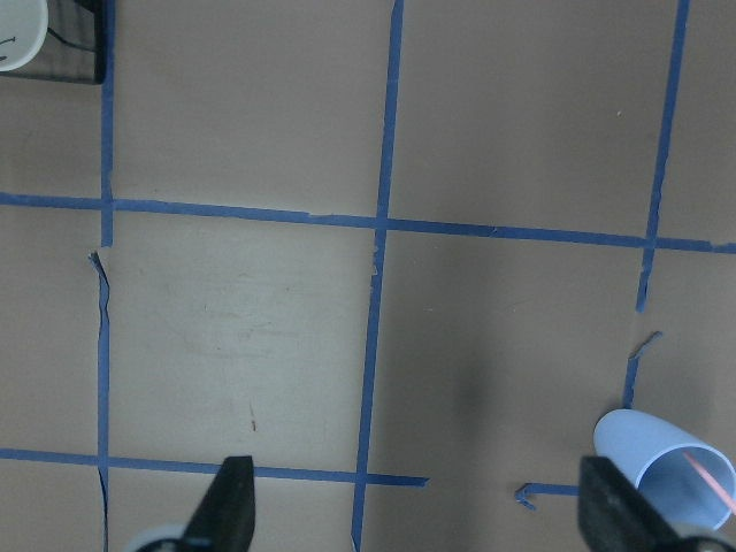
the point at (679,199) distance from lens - 0.47 meters
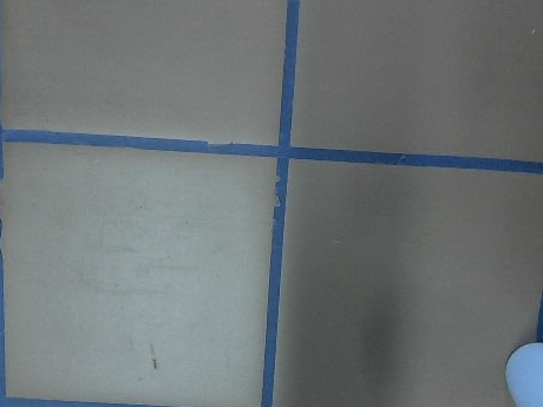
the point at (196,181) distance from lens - 0.46 meters
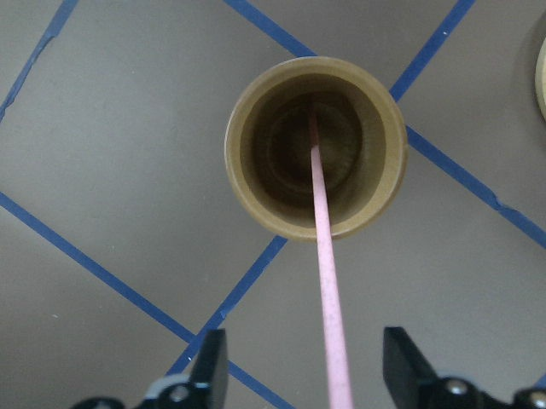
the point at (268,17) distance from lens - 0.29 meters
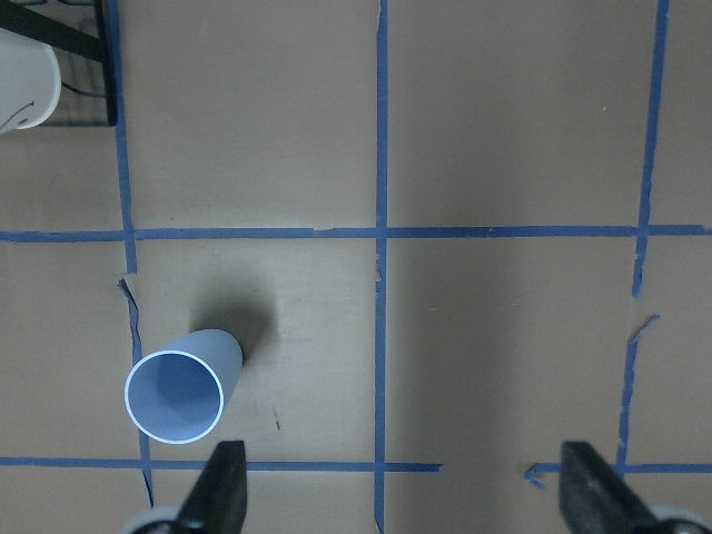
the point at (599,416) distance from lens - 0.50 meters
